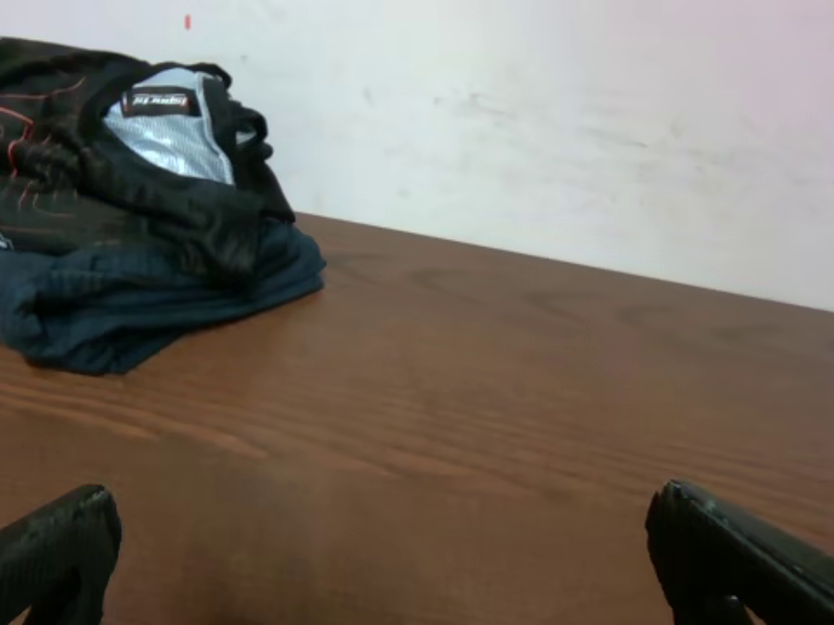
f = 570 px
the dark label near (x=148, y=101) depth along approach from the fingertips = 35.1 cm
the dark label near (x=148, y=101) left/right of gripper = Left
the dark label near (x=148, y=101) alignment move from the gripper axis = Left: 16.8 cm / up: 3.2 cm
